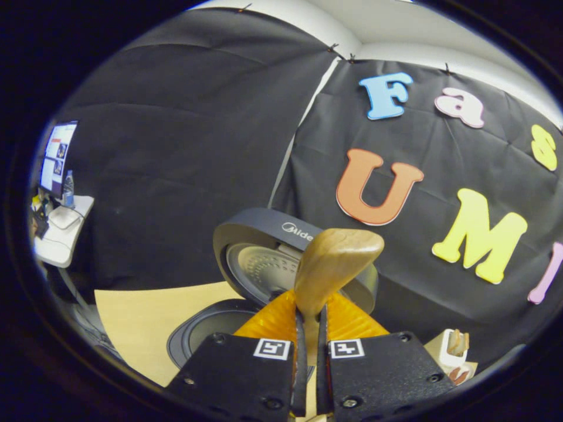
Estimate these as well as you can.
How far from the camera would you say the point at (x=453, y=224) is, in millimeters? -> 475 mm
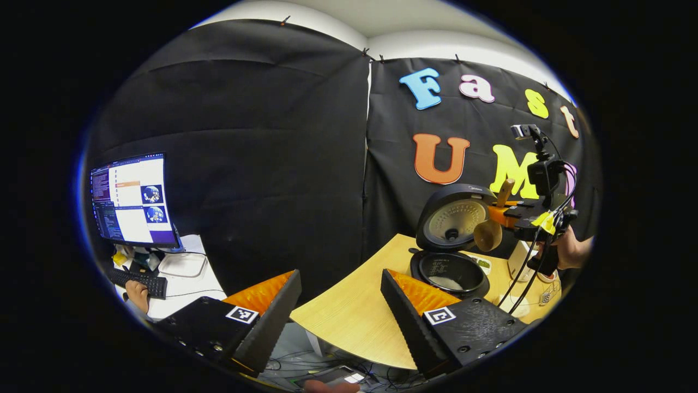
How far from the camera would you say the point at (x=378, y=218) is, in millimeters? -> 1072 mm
